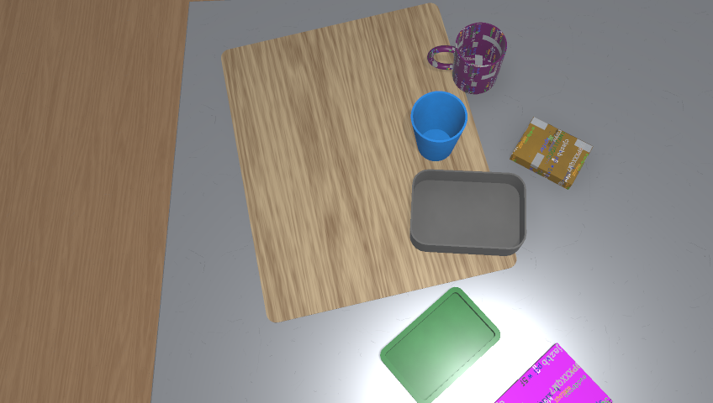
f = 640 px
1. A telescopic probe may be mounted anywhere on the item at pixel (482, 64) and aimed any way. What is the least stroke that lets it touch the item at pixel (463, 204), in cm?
14.5
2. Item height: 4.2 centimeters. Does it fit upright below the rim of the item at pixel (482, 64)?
Yes
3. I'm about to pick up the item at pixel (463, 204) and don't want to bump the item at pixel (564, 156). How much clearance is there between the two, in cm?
3.5
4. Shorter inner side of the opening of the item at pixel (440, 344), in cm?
8.1
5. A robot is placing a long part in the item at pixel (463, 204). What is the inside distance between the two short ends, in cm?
15.8
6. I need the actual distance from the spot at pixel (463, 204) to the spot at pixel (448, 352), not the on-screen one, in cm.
21.8
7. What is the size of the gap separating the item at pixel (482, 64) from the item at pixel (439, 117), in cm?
6.2
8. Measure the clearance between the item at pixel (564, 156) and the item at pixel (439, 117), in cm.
8.4
